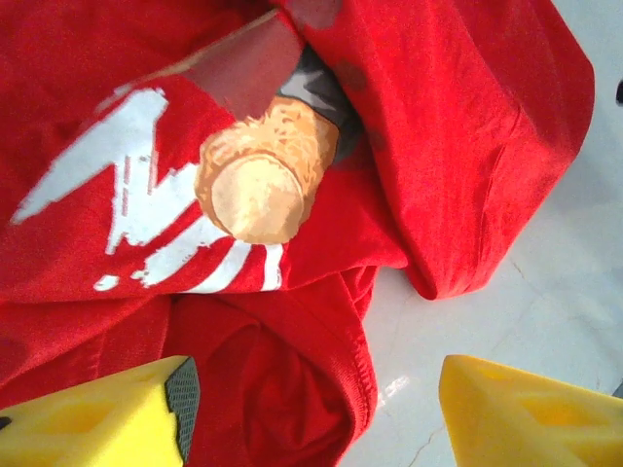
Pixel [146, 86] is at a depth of 4.8 inches.
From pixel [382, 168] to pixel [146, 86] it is 4.0 inches.
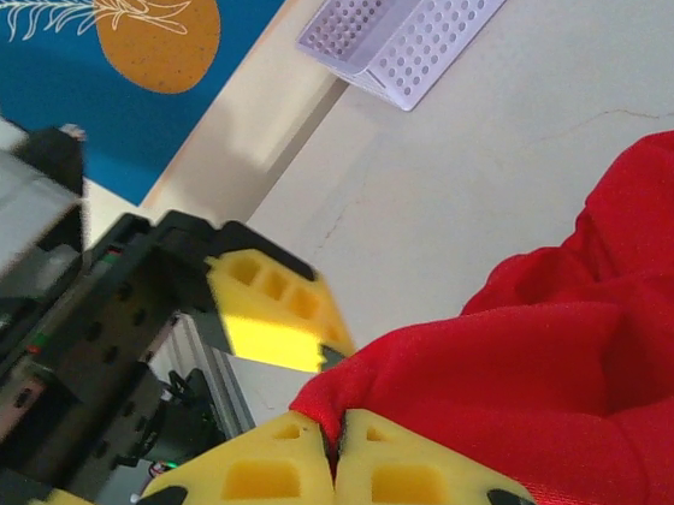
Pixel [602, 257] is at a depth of 10.6 inches.
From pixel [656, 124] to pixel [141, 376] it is 14.2 inches.
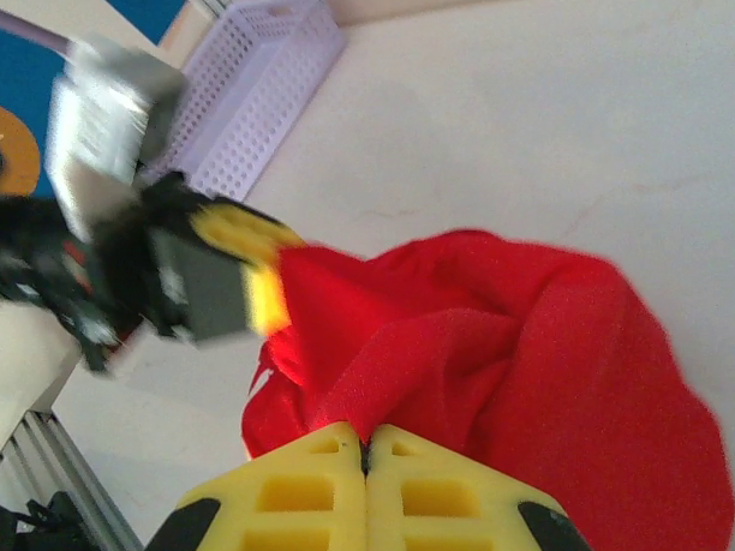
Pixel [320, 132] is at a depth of 24.3 inches.
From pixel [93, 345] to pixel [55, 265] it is 1.6 inches.
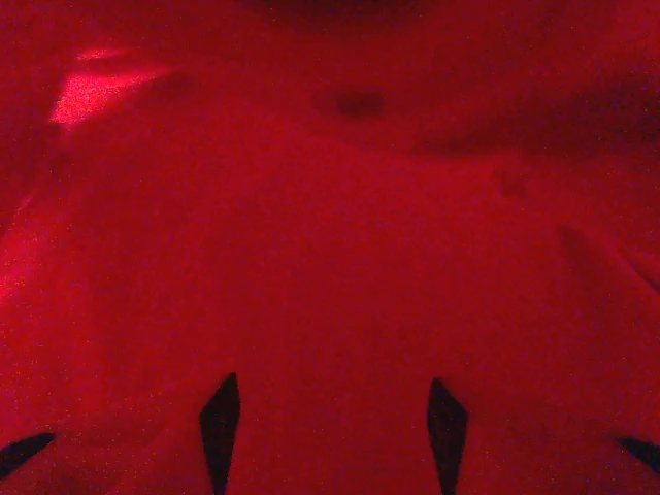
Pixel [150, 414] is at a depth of 2.8 inches.
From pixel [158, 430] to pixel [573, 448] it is 2.6 inches.
